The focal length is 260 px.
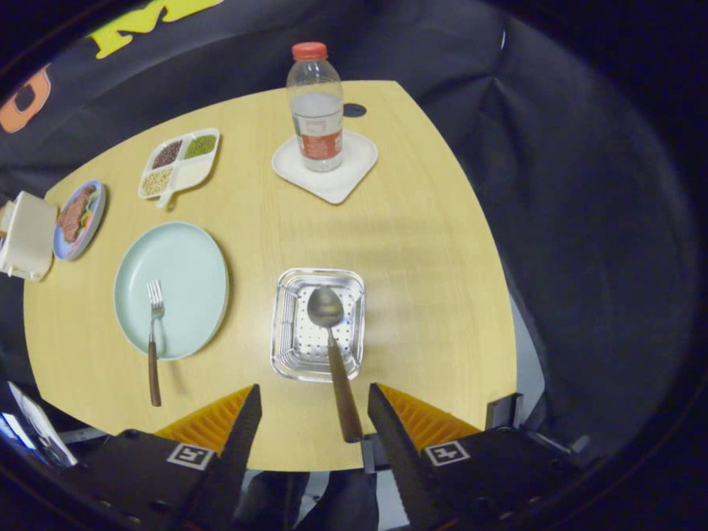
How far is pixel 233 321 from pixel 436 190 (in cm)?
34.7

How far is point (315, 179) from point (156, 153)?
35.3cm

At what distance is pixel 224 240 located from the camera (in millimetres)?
313

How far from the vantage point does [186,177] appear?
33.0 cm

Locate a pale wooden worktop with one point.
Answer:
[408, 249]

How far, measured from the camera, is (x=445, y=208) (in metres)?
0.34

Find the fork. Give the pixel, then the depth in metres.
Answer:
(152,340), 0.231 metres

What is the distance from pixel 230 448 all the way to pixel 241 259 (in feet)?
0.91

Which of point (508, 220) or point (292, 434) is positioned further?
point (508, 220)

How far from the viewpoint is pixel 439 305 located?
29.8 centimetres

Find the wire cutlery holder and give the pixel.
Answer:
[318,324]

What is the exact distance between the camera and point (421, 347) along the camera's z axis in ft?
0.92

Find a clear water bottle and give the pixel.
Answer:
[315, 106]

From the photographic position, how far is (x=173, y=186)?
0.32 metres

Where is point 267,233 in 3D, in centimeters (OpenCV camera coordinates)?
(-11.1, -4.9, 31.9)

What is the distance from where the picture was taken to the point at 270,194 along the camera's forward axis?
1.109 ft

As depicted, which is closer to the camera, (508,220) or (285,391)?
(285,391)

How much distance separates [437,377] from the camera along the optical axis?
10.65 inches

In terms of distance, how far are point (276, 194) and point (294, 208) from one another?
40 mm

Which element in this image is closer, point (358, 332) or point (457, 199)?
point (358, 332)

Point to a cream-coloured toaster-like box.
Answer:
(25, 234)

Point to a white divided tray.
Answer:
(178,163)

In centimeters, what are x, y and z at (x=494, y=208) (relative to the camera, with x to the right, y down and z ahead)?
(49.1, -22.8, 76.5)
